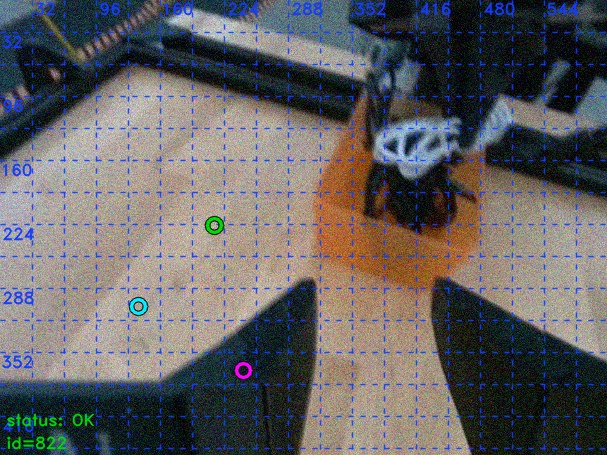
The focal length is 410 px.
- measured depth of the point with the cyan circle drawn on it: 30 centimeters
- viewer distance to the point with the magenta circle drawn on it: 6 centimeters
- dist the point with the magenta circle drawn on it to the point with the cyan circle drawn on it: 26 centimeters
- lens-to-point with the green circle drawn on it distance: 36 centimeters
